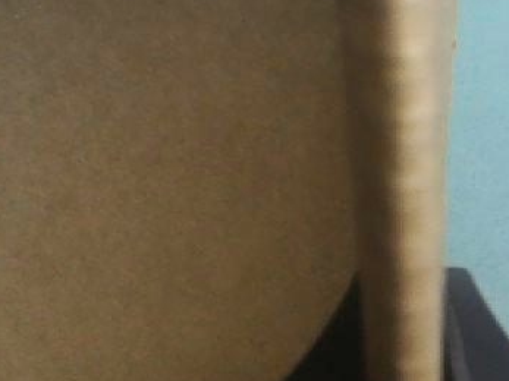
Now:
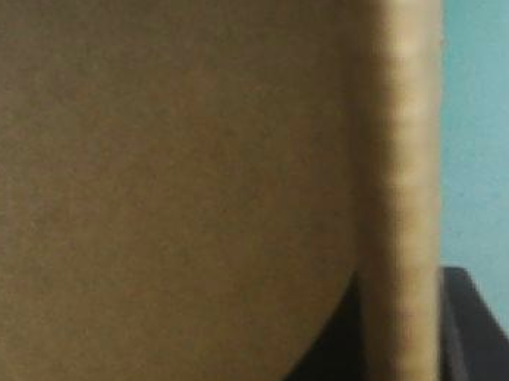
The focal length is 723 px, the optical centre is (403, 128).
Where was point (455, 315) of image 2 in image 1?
on the gripper
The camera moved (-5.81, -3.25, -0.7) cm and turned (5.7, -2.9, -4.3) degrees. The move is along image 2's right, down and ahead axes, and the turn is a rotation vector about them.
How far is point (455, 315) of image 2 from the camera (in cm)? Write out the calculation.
In image 1: it moves with the camera, so can't triangulate
Estimated depth ≈ 10.1 cm
